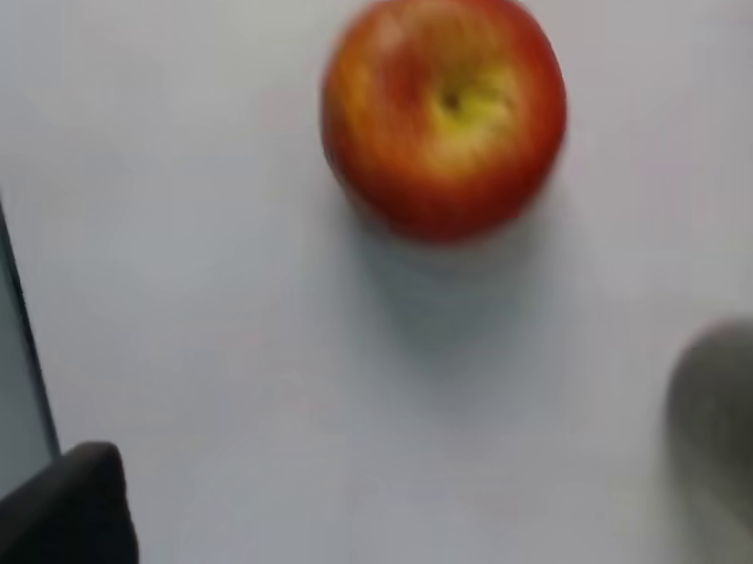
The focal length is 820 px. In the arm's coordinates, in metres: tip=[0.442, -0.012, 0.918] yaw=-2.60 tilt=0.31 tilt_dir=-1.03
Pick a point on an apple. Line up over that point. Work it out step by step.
Apple: pixel (444, 104)
Going straight down, the gripper lands at: (424, 276)
Gap right in the picture ≈ 0.004 m
Gap up in the picture ≈ 0.059 m
Picture right, in the arm's axes = (cos(yaw), sin(yaw)) = (cos(-2.60), sin(-2.60)) = (-0.857, -0.516)
Picture up, in the arm's axes = (-sin(yaw), cos(yaw)) = (0.516, -0.857)
Move = gap right × picture right + gap up × picture up = 0.004 × (-0.857, -0.516) + 0.059 × (0.516, -0.857) = (0.027, -0.053) m
New position = tip + move = (0.442, -0.012) + (0.027, -0.053) = (0.469, -0.065) m
Distance to move = √(0.027² + (-0.053)²) = 0.059 m
Already lined up (within 0.02 m)? 0.059 ≥ 0.02, so no
